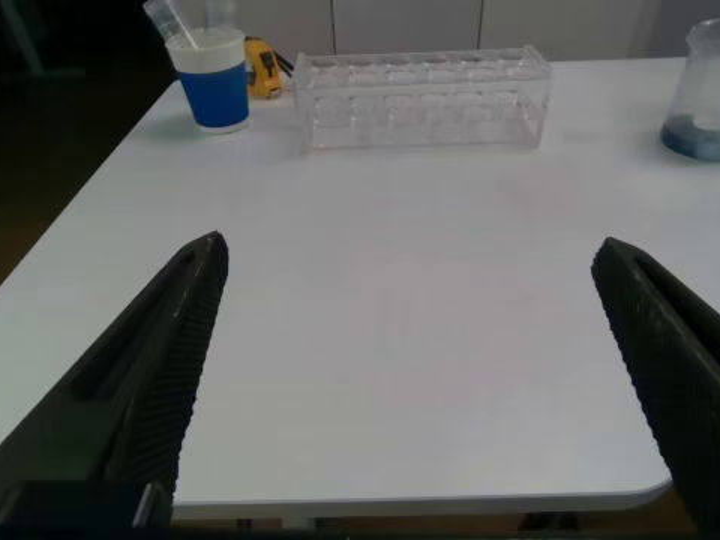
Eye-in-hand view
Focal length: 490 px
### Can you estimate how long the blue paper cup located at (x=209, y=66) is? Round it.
0.10m.

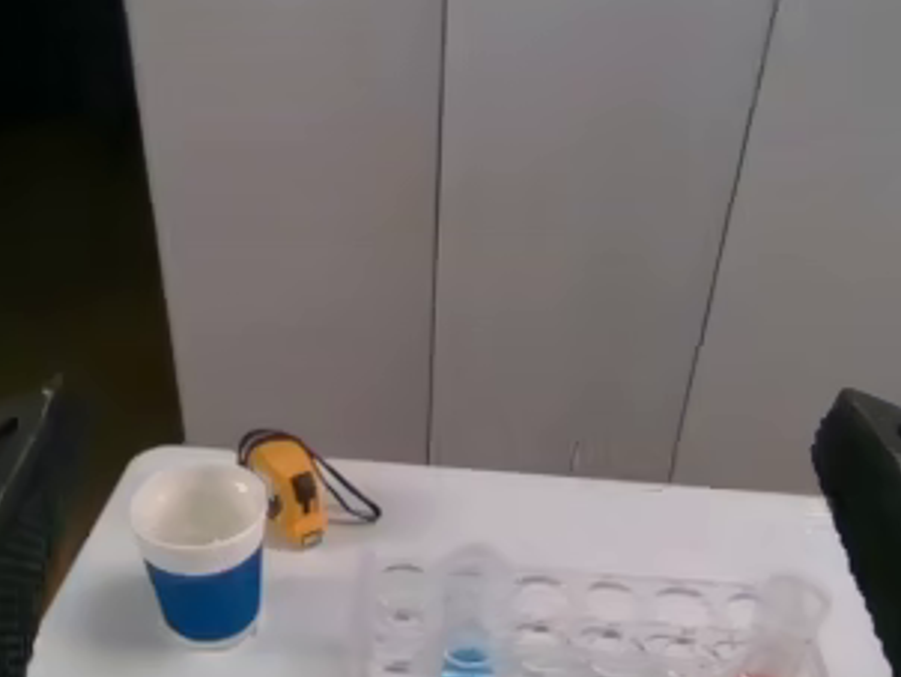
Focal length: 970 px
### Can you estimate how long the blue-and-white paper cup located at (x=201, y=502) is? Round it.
0.10m.

